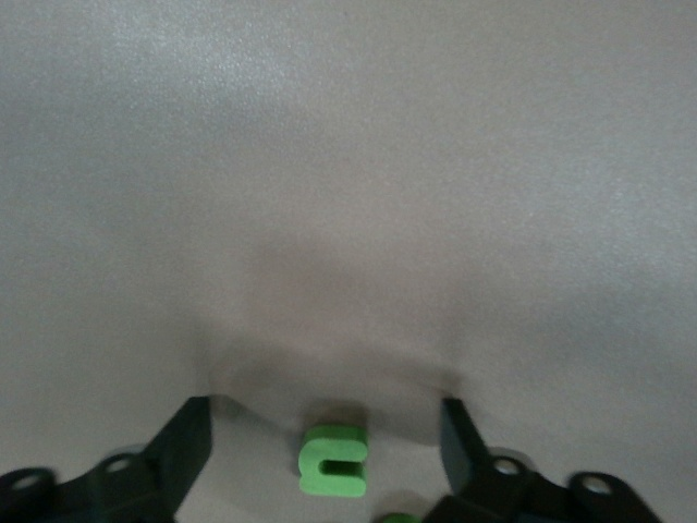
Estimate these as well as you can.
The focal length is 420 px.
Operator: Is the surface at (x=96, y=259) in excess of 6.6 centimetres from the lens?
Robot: yes
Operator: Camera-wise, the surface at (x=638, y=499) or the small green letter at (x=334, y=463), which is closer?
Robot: surface at (x=638, y=499)
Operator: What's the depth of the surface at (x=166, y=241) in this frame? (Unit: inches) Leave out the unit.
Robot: 5.5
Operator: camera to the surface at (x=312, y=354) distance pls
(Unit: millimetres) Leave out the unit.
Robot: 146
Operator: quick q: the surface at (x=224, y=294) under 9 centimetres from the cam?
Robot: no
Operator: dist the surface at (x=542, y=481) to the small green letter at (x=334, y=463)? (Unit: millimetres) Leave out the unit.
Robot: 73
